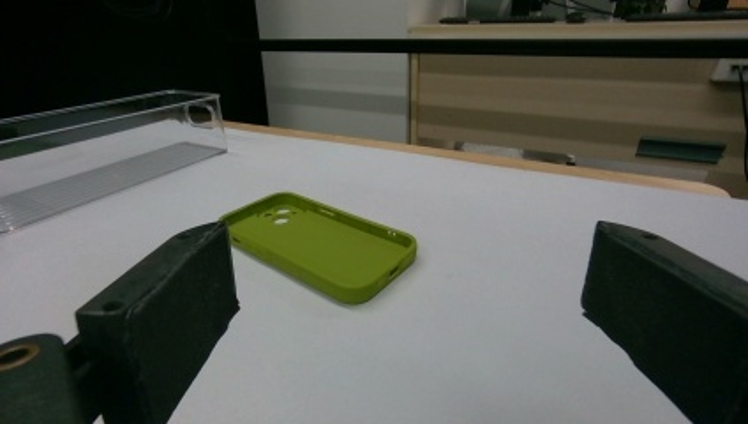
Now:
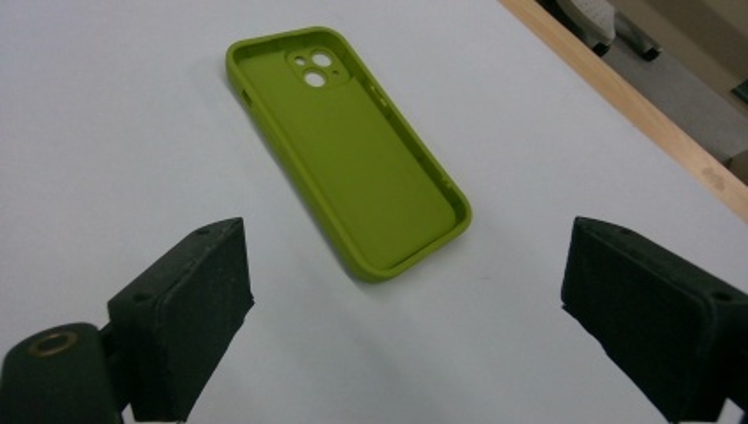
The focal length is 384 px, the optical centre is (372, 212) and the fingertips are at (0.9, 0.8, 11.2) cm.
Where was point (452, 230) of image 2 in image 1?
[405, 252]
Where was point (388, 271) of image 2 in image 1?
[365, 282]
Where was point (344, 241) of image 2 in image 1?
[325, 280]
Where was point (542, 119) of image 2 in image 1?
[452, 187]
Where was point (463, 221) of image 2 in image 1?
[410, 245]
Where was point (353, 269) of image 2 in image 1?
[338, 296]
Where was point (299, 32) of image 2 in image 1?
[262, 199]
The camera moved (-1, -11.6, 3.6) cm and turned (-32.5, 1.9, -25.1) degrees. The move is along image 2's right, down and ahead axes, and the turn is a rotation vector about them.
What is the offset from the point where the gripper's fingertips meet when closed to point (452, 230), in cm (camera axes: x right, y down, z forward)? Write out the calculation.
Match in image 1: (405, 252)
Lens distortion: small
With the camera's turn undone = (405, 252) rotated by (32.5, -1.9, 25.1) degrees = (424, 37)
Disparity in y = 37 - 230 = -193 px
Pixels from centre = 37 - 212 = -175 px
Depth = (focal length * move down - pixels from centre * move ahead) / disparity = (384 * (-11.6) - (-175) * 3.6) / (-193) = (-4454.4 - (-630)) / (-193) = -3824.4 / (-193) = 19.8 cm
Right of the camera = (x - centre x) * depth / focal length = (452 - 372) * 19.8 / 384 = 4.1 cm
Down from the camera = (y - centre y) * depth / focal length = (230 - 212) * 19.8 / 384 = 0.9 cm
Offset = (right, down, depth) - fingertips = (4.1, 0.9, 19.8) - (0.9, 0.8, 11.2) = (3.2, 0.1, 8.6) cm
Between the fingers? no
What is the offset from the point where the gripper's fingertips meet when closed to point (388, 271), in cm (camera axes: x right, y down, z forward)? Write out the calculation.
Match in image 1: (365, 282)
Lens distortion: small
With the camera's turn undone = (365, 282) rotated by (32.5, -1.9, 25.1) degrees = (371, 49)
Disparity in y = 49 - 271 = -222 px
Pixels from centre = 49 - 212 = -163 px
Depth = (focal length * move down - pixels from centre * move ahead) / disparity = (384 * (-11.6) - (-163) * 3.6) / (-222) = (-4454.4 - (-586.8)) / (-222) = -3867.6 / (-222) = 17.4 cm
Right of the camera = (x - centre x) * depth / focal length = (388 - 372) * 17.4 / 384 = 0.7 cm
Down from the camera = (y - centre y) * depth / focal length = (271 - 212) * 17.4 / 384 = 2.7 cm
Offset = (right, down, depth) - fingertips = (0.7, 2.7, 17.4) - (0.9, 0.8, 11.2) = (-0.2, 1.9, 6.2) cm
Between the fingers? no
